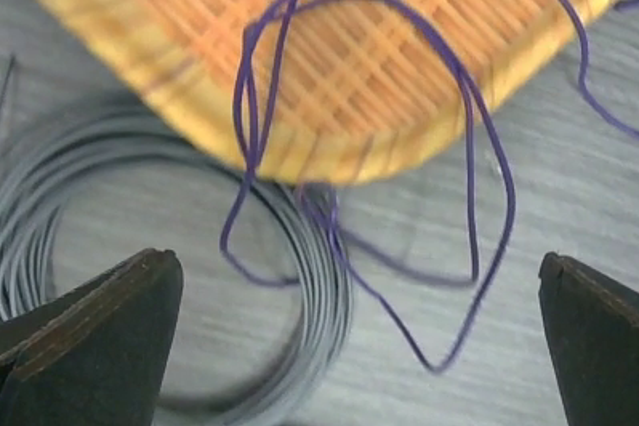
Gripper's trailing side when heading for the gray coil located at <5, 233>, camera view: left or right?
right

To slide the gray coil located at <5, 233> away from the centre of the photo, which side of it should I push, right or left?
right

